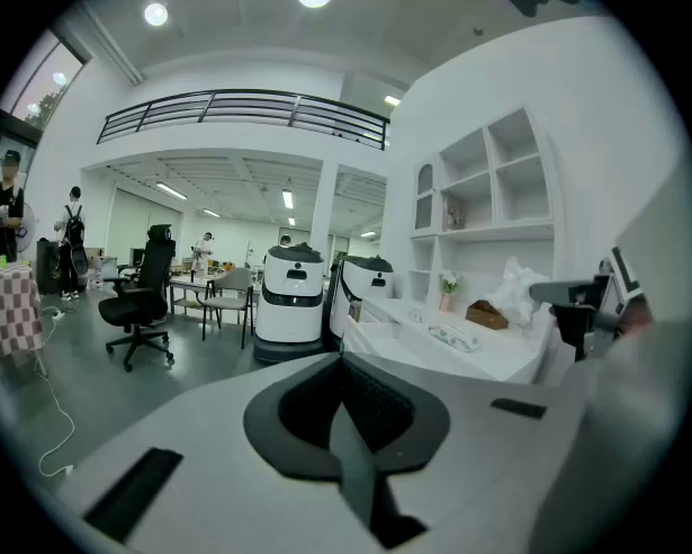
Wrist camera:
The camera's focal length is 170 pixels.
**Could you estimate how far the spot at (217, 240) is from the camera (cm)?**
That's 423.7 centimeters.

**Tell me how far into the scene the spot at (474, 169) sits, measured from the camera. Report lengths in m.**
That's 0.945 meters.

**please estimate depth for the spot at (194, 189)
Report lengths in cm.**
Looks like 310.7 centimeters.

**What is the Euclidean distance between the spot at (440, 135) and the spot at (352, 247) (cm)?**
~383.5 centimeters

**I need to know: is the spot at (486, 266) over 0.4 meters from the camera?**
Yes.

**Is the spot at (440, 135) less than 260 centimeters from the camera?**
Yes.

